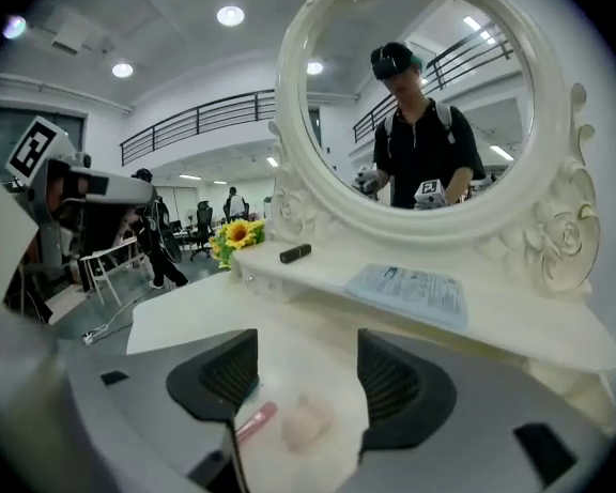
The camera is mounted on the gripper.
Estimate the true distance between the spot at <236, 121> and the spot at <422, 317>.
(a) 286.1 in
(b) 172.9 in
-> (b) 172.9 in
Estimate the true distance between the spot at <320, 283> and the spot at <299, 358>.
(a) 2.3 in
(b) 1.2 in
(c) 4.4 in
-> (c) 4.4 in
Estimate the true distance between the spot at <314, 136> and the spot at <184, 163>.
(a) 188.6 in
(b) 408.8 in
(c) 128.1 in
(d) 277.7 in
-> (a) 188.6 in
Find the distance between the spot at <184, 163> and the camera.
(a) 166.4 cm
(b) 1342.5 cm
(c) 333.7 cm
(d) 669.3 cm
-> (c) 333.7 cm
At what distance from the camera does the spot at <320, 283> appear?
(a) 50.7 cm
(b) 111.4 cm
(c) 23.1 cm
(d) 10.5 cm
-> (c) 23.1 cm
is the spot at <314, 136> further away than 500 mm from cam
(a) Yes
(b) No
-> (b) No
